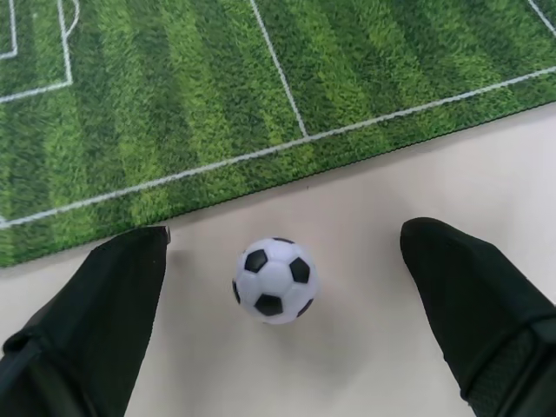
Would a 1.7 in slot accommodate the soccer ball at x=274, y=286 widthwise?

Yes.

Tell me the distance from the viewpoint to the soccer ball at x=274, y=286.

3.4 in.

